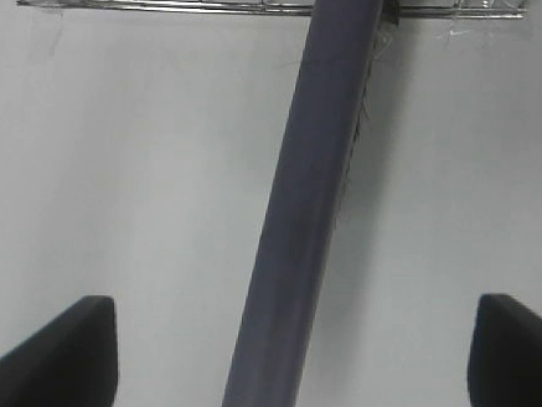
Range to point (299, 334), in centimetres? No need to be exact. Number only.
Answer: 24
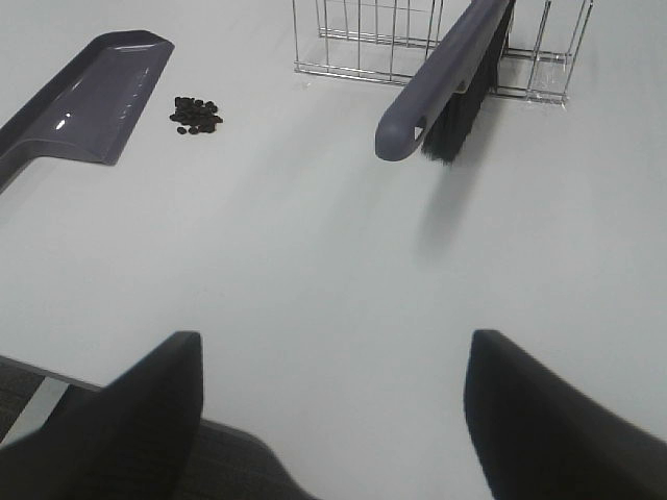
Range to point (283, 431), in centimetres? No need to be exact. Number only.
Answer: 34
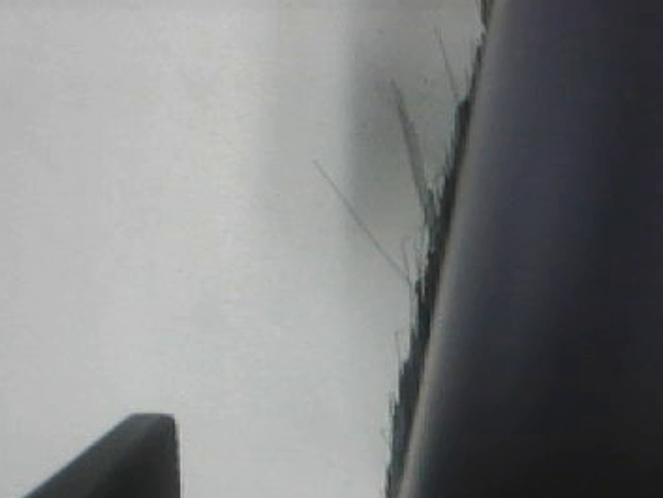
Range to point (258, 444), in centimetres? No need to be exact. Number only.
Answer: 20
